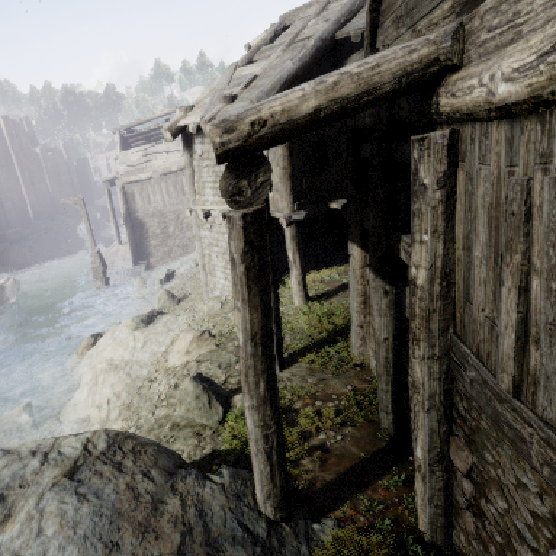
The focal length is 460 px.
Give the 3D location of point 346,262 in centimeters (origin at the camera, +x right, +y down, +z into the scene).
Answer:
(246, -58, 1779)

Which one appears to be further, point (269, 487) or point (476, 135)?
point (269, 487)

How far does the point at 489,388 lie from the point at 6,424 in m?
13.1

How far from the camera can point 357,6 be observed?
13.5 m

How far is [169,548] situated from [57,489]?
1.47 metres

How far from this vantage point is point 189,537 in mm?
5028

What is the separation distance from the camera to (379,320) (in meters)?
7.27

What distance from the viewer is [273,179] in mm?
13487

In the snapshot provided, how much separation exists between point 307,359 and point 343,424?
98.0 inches

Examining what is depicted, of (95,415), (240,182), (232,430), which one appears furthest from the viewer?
(95,415)

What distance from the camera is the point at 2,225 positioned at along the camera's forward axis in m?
49.8

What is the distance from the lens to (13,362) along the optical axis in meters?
18.8

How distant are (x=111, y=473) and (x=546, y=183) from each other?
5426 mm

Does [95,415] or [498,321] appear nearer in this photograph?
[498,321]

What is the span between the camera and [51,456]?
5541 millimetres

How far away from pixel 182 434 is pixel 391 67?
7.12 metres

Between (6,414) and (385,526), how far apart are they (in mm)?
11950

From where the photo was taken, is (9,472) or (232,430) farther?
(232,430)

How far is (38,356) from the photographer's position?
18.8 metres

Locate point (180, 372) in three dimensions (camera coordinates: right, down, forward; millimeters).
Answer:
(-2547, 2440, 11716)

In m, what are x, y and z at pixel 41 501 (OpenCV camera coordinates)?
(-2.66, 2.51, 4.86)

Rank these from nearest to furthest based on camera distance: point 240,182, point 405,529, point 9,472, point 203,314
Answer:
1. point 240,182
2. point 9,472
3. point 405,529
4. point 203,314

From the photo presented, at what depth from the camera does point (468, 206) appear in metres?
4.40
